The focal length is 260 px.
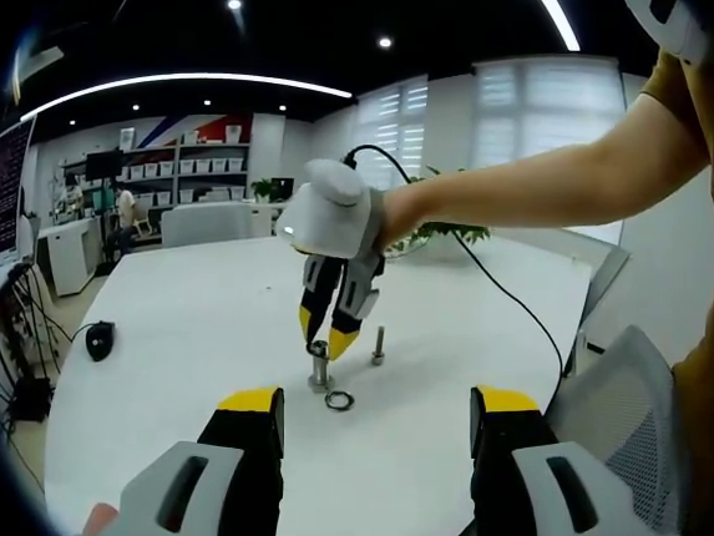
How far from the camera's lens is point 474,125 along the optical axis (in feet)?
7.838

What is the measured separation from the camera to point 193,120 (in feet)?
11.648

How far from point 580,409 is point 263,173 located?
17.426 feet

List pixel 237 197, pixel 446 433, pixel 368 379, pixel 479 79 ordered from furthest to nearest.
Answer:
1. pixel 237 197
2. pixel 479 79
3. pixel 368 379
4. pixel 446 433

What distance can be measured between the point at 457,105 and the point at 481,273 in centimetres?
264.9

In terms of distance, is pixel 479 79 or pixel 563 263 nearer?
pixel 563 263

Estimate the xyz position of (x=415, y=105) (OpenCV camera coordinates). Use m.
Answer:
(0.768, -2.226, 3.055)

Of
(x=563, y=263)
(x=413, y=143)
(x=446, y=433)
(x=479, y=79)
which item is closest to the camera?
(x=446, y=433)

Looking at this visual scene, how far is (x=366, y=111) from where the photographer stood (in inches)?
152.36

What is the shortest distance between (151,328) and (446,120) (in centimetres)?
330.1

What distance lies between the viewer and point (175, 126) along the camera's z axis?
3.368 metres

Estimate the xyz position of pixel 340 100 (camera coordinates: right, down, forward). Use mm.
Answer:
(-343, -3180, 4293)

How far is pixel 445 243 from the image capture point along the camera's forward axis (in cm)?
108.7

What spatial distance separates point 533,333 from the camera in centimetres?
46.0

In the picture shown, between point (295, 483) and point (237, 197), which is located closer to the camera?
point (295, 483)

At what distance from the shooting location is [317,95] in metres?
4.305

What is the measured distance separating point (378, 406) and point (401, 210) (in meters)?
0.226

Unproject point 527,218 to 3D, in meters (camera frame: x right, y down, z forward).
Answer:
(0.169, -0.051, 0.221)

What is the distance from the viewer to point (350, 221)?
20.4 cm

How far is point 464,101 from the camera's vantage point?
2431 mm

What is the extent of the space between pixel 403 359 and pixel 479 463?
325 mm

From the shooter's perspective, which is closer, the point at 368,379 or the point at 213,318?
the point at 368,379

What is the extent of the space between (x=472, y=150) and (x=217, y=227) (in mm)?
2571
